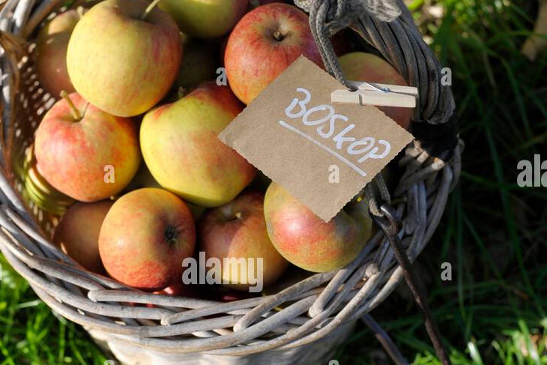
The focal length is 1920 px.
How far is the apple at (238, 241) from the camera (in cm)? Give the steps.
Opposite edges: (250, 192), (250, 291)
True size ≈ 6.4 cm
Size in pixels = 291 − 192 = 99 px
Distance from the camera = focal length × true size ÷ size in pixels = 1920 × 6.4 ÷ 99 = 124.1 cm
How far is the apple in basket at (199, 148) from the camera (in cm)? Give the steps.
Opposite edges: (174, 100), (226, 204)
True size ≈ 7.5 cm
Size in pixels = √((226 − 174)² + (204 − 100)²) = 116 px
Distance from the camera = focal length × true size ÷ size in pixels = 1920 × 7.5 ÷ 116 = 124.1 cm
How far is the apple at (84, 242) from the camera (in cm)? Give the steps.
Opposite edges: (100, 202), (100, 274)
True size ≈ 4.8 cm
Size in pixels = 274 − 202 = 72 px
Distance from the camera = focal length × true size ÷ size in pixels = 1920 × 4.8 ÷ 72 = 128.0 cm
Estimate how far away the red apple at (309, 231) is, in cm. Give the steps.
Opposite edges: (266, 228), (372, 228)
True size ≈ 6.6 cm
Size in pixels = 372 − 266 = 106 px
Distance from the camera = focal length × true size ÷ size in pixels = 1920 × 6.6 ÷ 106 = 119.5 cm
